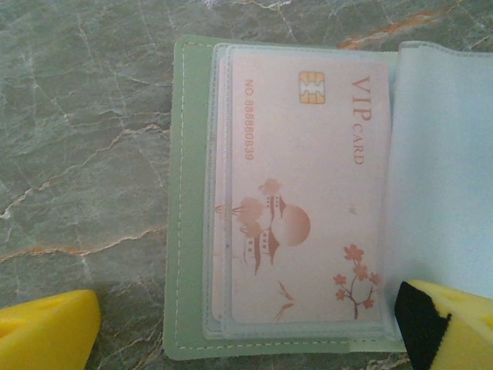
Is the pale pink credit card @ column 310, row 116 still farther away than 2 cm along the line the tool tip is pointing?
yes
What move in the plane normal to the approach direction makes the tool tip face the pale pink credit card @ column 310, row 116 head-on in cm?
right: 2.1 cm; up: 4.9 cm
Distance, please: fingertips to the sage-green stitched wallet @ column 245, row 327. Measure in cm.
1.1 cm
